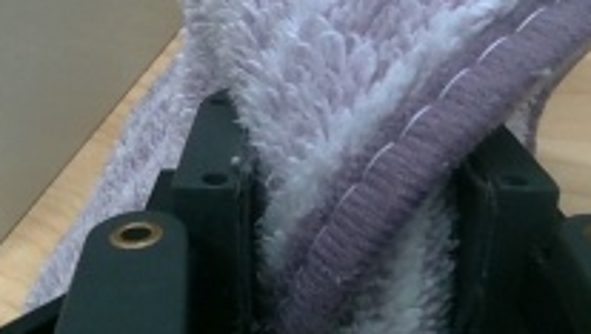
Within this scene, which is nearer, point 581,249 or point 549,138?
point 581,249

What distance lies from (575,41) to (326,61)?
0.031 metres

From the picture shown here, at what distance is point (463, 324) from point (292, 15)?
0.049m

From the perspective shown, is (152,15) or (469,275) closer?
(469,275)

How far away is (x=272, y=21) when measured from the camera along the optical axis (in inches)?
3.52

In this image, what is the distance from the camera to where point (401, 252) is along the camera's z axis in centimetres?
8.6

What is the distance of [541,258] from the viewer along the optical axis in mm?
76

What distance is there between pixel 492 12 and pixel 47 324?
2.52 inches

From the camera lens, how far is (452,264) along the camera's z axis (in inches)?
3.47

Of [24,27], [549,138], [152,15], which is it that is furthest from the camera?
[152,15]

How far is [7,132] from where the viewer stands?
0.173 m

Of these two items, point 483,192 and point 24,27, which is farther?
point 24,27

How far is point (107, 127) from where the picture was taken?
208mm

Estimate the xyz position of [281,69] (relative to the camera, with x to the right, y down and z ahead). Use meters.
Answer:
(-0.002, -0.014, 0.088)

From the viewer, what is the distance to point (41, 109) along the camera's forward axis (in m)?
0.183

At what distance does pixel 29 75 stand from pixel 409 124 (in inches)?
5.34

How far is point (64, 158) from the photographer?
0.196 m

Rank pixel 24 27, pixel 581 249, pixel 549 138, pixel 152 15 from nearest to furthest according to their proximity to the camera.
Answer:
pixel 581 249, pixel 24 27, pixel 549 138, pixel 152 15

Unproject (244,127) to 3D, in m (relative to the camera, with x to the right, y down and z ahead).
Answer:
(-0.008, -0.006, 0.093)

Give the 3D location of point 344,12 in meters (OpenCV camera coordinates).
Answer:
(0.007, -0.021, 0.084)

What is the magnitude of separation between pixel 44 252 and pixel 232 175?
118mm

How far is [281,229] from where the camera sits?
0.084m

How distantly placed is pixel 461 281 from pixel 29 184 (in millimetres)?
142
